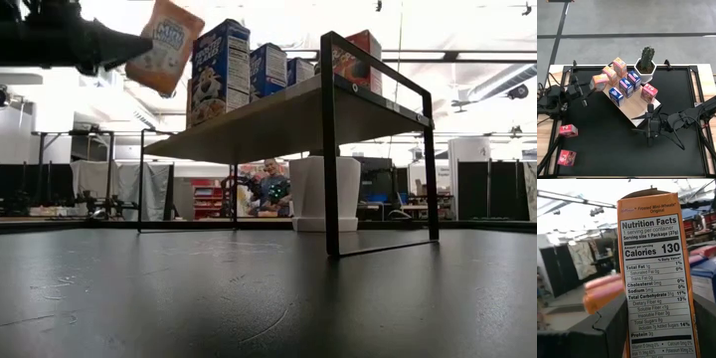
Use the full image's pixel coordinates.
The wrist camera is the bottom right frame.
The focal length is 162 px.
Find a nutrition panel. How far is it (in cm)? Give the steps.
Position in the image: (654, 268)
Edges: (626, 292), (687, 285)
Apparent size = √((687 − 626)² + (292 − 285)²) = 61 px
Real size ≈ 3.5 cm
Distance from the camera = focal length × real size / apparent size = 162 × 3.5 / 61 = 9.3 cm
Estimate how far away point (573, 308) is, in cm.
368.2
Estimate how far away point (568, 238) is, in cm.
478.7
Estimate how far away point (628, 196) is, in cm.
9.8
